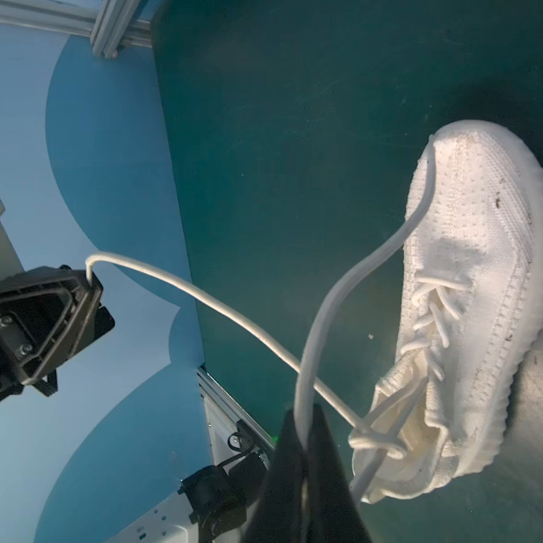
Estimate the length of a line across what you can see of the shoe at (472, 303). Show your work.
Physical span ≈ 21.9 cm
Edges: (440, 486), (503, 127)
Span in pixels = √((503 - 440)² + (486 - 127)²) = 364 px
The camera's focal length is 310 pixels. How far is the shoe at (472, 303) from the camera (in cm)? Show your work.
Depth = focal length × physical span / span in pixels = 310 × 21.9 / 364 = 18.7 cm
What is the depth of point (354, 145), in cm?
27.8
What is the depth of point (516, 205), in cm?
17.2
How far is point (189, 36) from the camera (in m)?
0.476
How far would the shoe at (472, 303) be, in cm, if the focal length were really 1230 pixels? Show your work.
Depth = focal length × physical span / span in pixels = 1230 × 21.9 / 364 = 74.0 cm
